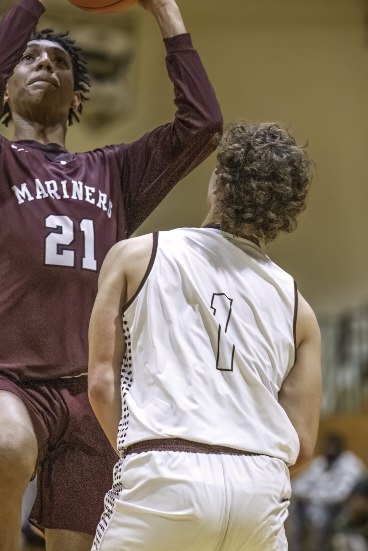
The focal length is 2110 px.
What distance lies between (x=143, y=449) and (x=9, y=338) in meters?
1.38

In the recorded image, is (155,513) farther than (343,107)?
No

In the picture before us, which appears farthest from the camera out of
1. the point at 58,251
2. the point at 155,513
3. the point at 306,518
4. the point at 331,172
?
the point at 331,172

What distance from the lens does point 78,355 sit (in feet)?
21.9

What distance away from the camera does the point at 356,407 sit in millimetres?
32179

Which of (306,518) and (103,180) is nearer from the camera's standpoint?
(103,180)

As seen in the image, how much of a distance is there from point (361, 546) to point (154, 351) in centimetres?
1328

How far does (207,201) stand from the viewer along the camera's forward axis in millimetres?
6076

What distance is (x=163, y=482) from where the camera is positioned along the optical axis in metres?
5.07

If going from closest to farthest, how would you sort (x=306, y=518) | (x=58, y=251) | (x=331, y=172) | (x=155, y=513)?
(x=155, y=513)
(x=58, y=251)
(x=306, y=518)
(x=331, y=172)

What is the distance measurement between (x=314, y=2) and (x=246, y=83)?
380 cm

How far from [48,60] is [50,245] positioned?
79 cm

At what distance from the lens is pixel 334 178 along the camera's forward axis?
31.3m

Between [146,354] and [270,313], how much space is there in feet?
1.30

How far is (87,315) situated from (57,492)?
1.92 ft

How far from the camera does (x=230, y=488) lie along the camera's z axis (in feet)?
16.7

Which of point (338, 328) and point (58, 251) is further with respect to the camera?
point (338, 328)

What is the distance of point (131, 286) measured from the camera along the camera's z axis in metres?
5.43

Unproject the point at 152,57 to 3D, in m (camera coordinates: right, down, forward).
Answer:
(-0.45, -3.05, 29.61)

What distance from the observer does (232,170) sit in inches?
223

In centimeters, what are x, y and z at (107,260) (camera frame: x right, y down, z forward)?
(-20, -4, 555)

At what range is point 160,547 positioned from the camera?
5003mm

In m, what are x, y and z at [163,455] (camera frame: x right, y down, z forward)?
(-0.05, 0.44, 5.14)
